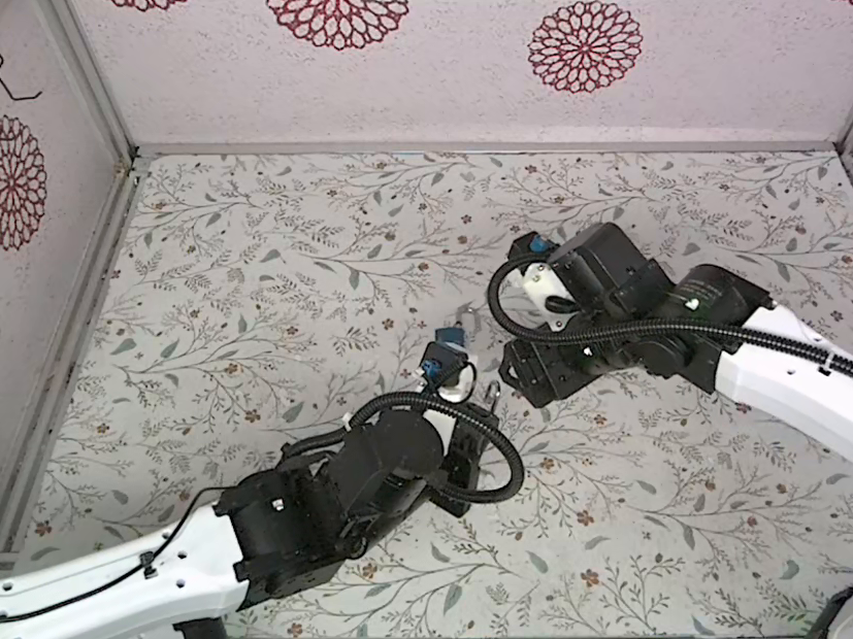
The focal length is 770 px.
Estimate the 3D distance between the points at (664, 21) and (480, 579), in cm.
78.7
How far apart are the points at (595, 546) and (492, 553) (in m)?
0.115
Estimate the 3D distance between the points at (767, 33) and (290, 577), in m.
0.976
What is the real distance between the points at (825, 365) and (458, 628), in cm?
50.2
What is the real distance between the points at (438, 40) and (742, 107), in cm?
50.3
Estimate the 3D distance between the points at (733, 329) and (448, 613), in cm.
48.8
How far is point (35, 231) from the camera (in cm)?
103.3
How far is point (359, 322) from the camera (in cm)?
103.4
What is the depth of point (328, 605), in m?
0.808
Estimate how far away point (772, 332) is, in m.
0.522
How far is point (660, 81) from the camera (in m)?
1.200
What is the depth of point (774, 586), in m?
0.819
